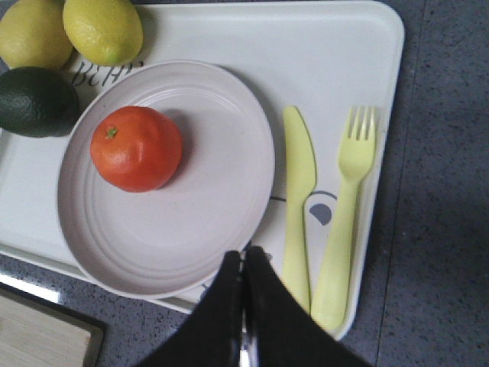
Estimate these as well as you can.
how far away is the plate from the camera in this shot
Answer:
About 0.313 m.
From this photo, how wide is the orange?
Answer:
Just about 0.066 m.
Where along the depth axis is the orange, counting from the camera?
Answer:
I'd estimate 0.272 m.
